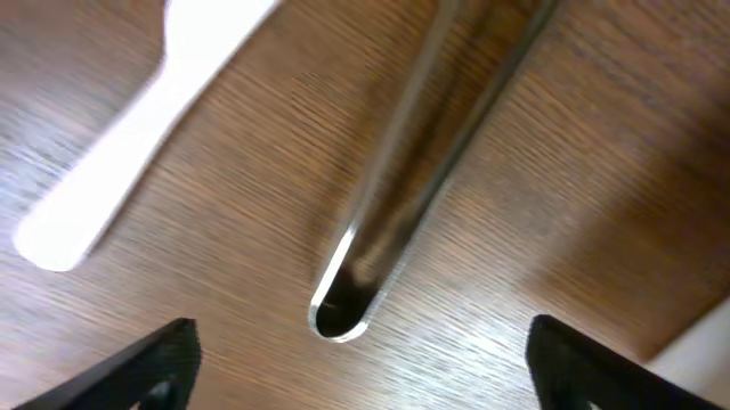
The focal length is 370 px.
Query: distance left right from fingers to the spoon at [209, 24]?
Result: From here, 48 mm left.
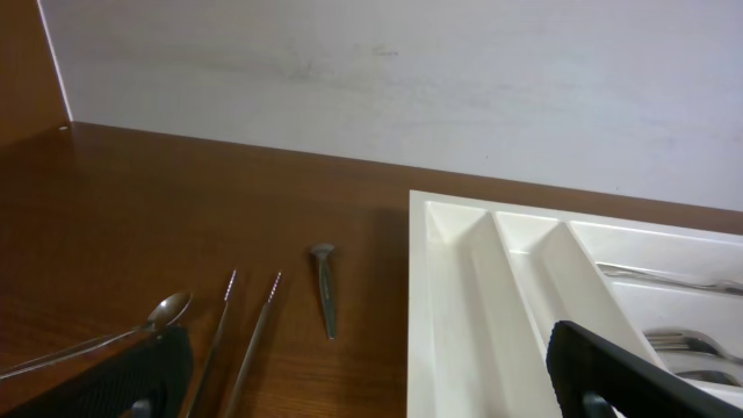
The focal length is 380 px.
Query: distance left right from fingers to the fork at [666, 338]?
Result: From here, 265 mm right.
